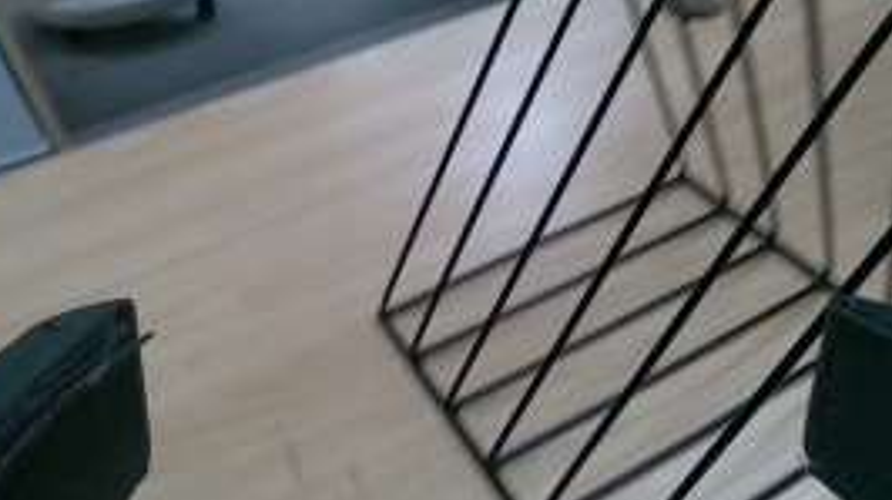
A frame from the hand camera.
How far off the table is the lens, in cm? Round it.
The camera is at 27 cm.

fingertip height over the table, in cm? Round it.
The drop is 18 cm.

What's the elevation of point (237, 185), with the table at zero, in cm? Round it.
Its height is 0 cm.

